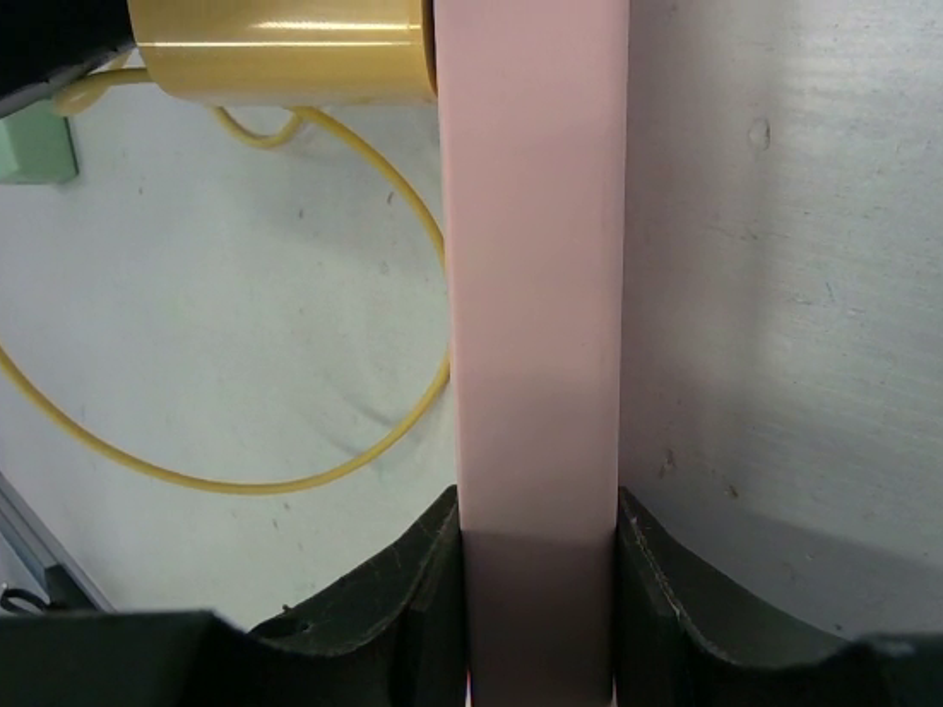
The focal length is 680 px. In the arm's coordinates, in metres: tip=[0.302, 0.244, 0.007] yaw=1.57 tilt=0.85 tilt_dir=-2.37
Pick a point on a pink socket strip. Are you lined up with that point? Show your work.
Pink socket strip: at (529, 69)
Spot straight below the gripper: (568, 489)
Gap right in the picture ≈ 0.022 m, ignoring height (the point only appears left of the landing spot because of the viewpoint)
Gap up in the picture ≈ 0.080 m
Picture right, in the arm's axes = (cos(yaw), sin(yaw)) = (cos(1.57), sin(1.57)) = (0.001, 1.000)
Picture up, in the arm's axes = (-sin(yaw), cos(yaw)) = (-1.000, 0.001)
Move = gap right * picture right + gap up * picture up = 0.022 * (0.001, 1.000) + 0.080 * (-1.000, 0.001) = (-0.080, 0.022) m
Goal = tip + move = (0.302, 0.244) + (-0.080, 0.022) = (0.222, 0.266) m
Distance to move = sqrt((-0.080)^2 + 0.022^2) = 0.083 m
Lined up (within 0.02 m)? 0.083 >= 0.02, so no
